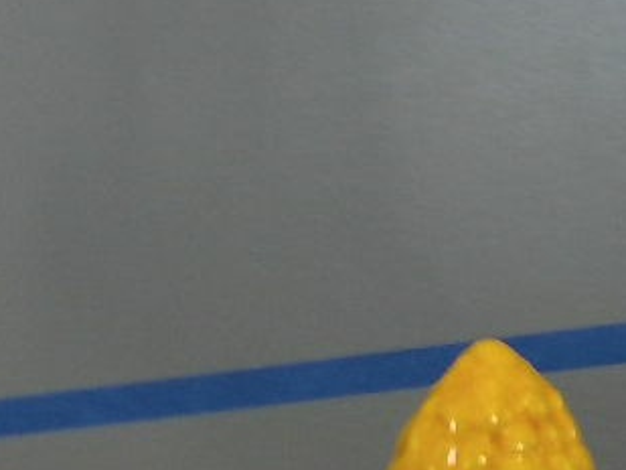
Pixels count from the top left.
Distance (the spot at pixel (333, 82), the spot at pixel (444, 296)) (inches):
3
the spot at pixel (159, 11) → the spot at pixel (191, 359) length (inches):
4
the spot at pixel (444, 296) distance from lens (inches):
10
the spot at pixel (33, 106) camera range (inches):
11
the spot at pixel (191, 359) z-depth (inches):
11
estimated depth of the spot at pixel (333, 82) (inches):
11
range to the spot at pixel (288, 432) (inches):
10
